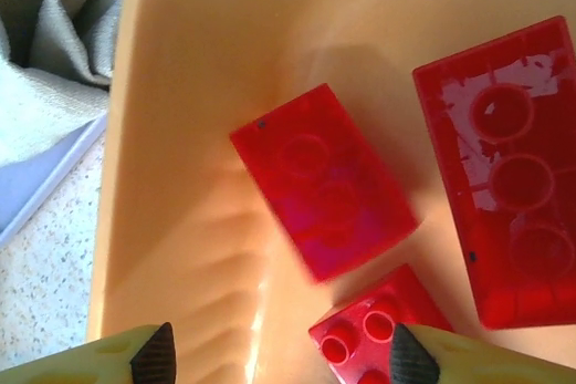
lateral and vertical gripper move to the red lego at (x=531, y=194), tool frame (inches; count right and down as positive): 2.1, -1.2
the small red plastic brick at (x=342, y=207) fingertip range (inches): 1.6
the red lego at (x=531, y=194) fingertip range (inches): 2.5
